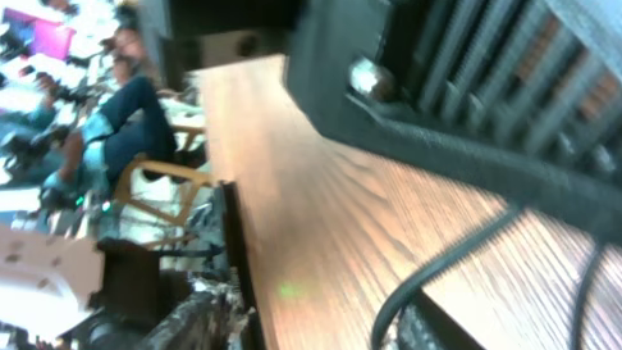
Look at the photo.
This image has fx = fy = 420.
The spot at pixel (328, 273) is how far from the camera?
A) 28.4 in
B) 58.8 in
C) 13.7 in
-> C)
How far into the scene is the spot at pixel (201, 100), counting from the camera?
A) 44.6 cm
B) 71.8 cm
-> B)
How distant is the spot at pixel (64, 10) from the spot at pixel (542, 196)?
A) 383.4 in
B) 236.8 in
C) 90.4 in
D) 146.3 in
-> D)
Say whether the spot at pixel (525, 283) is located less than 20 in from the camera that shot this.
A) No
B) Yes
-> B)
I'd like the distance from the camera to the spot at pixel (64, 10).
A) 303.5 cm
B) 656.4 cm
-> A)
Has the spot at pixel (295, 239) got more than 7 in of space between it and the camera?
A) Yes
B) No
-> A)
